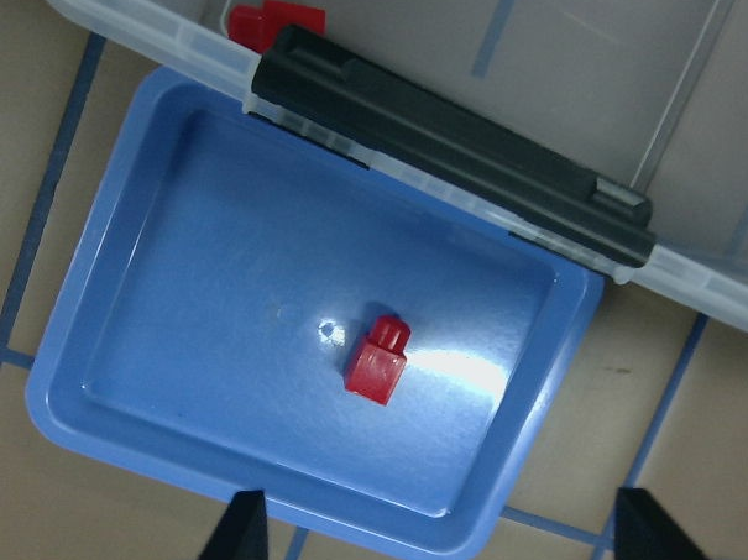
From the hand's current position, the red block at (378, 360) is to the left.
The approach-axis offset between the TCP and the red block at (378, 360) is 9 in.
